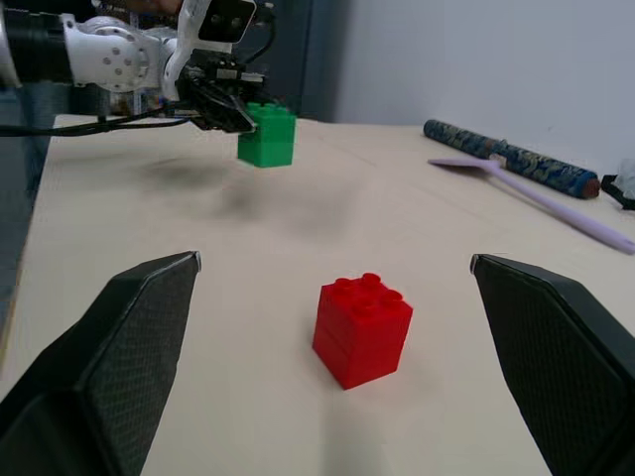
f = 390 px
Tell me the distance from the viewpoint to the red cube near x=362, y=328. 16.3 cm
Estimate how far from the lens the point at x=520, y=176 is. 62.1 cm
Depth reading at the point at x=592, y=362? 6.0 cm
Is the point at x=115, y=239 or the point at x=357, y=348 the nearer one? the point at x=357, y=348
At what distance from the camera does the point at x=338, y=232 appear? 32.8 cm
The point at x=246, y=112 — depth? 30.7 cm
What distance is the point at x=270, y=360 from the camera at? 18.9 cm
